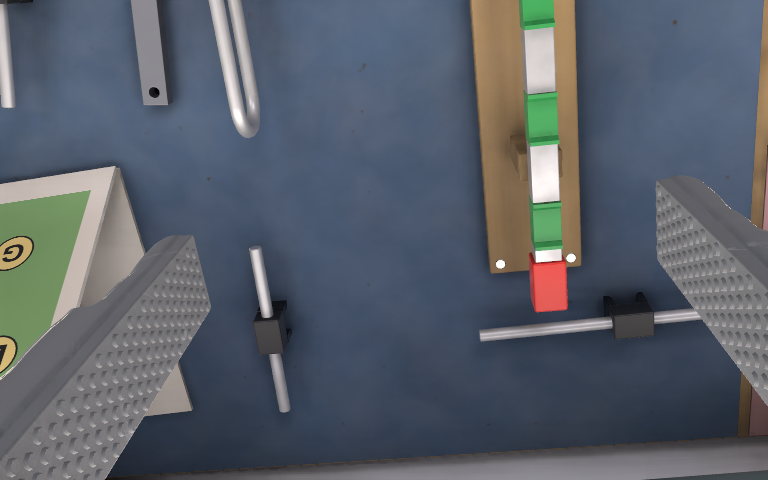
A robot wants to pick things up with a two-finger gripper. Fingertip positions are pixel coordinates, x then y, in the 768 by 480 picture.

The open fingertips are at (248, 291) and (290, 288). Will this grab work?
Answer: Yes

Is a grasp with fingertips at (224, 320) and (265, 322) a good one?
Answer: No

